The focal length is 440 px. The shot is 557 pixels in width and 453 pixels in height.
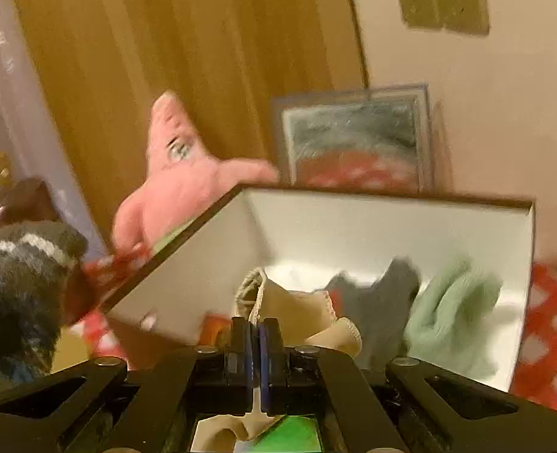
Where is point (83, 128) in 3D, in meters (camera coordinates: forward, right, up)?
(0.621, -0.290, 0.147)

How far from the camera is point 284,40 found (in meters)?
0.666

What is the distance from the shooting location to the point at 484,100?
1.586 ft

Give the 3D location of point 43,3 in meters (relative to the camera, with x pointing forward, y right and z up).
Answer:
(0.523, -0.329, 0.318)

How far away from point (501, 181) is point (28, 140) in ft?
4.680

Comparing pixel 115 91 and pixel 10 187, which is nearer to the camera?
pixel 10 187

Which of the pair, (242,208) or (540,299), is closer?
(540,299)

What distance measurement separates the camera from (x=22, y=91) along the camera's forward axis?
4.169 ft

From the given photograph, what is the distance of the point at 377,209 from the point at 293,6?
38.0 cm

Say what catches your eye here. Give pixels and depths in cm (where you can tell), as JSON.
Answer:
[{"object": "white-lined box", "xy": [375, 220], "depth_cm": 47.4}, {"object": "beige sock", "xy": [302, 317]}]

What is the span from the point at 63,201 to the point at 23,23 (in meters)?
0.986

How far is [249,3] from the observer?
0.624m

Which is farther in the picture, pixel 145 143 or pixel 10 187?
pixel 145 143

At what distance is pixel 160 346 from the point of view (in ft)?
1.131

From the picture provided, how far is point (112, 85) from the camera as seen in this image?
609 mm

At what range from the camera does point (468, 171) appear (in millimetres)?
568

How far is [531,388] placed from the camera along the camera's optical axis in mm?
336

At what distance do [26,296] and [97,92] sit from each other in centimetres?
49.2
